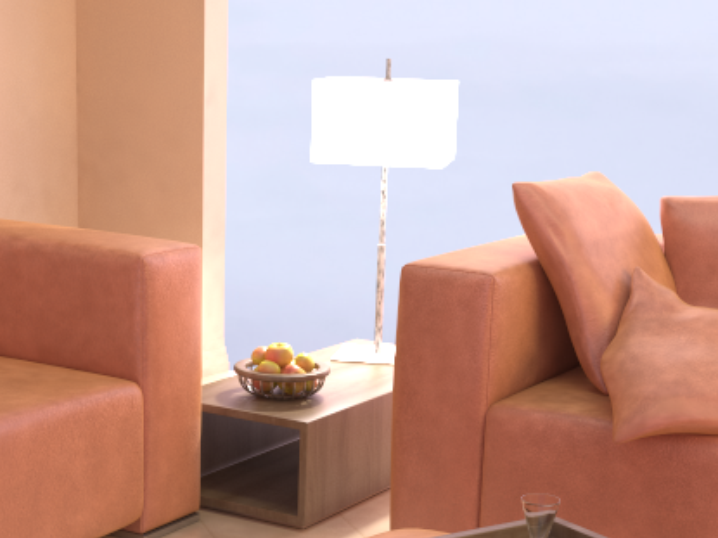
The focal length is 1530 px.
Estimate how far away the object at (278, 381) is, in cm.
376.0
